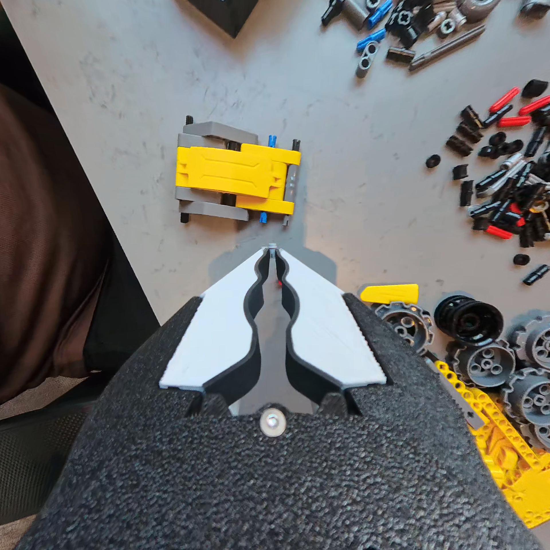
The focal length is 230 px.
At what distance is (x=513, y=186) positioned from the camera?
144mm

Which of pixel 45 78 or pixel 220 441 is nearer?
pixel 220 441

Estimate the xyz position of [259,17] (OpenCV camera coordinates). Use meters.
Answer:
(-0.010, -0.162, 0.145)

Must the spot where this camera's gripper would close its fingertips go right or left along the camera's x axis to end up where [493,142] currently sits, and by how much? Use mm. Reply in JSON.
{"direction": "right", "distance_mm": 138}

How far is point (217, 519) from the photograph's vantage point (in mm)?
39

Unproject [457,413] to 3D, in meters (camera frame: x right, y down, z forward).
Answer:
(0.046, 0.035, 0.058)

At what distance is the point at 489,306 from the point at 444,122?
4.74 inches

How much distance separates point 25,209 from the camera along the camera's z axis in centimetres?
21.2

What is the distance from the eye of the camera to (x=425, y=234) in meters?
0.160

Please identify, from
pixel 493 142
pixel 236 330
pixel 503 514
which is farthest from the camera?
pixel 493 142

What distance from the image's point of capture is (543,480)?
0.574ft

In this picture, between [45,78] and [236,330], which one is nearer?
[236,330]

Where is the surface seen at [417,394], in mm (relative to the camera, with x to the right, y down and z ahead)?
(38, 32, 61)

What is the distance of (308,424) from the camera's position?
5.1cm

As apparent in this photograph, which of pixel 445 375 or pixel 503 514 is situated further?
pixel 445 375

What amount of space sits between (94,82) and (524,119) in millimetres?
278

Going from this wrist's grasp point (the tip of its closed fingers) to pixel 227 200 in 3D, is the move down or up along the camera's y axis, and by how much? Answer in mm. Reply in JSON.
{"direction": "up", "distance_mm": 36}

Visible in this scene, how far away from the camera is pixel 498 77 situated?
14.1 centimetres

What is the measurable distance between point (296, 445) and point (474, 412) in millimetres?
176

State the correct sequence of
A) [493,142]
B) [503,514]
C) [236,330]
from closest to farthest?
1. [503,514]
2. [236,330]
3. [493,142]

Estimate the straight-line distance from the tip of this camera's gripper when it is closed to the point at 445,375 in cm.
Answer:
14.6

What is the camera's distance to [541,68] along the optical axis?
13.9 centimetres

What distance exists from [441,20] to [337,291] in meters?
0.173

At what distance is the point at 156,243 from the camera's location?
0.570 feet

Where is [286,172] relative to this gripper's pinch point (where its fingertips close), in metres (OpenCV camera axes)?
(0.008, -0.055, 0.003)

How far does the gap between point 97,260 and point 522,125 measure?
1.287 ft

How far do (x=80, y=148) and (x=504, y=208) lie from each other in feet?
0.955
